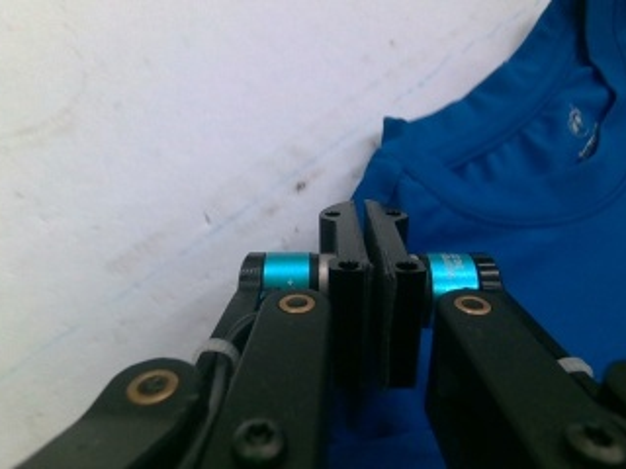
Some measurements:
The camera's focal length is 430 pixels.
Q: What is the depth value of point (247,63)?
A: I'd estimate 6.1 inches.
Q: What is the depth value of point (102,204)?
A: I'd estimate 4.7 inches.
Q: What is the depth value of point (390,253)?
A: I'd estimate 3.4 inches.
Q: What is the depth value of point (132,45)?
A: I'd estimate 6.0 inches.
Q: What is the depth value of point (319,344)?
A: I'd estimate 2.5 inches.
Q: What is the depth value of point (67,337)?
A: I'd estimate 4.0 inches.
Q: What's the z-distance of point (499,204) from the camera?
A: Around 5.1 inches.
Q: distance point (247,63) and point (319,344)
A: 4.9 inches
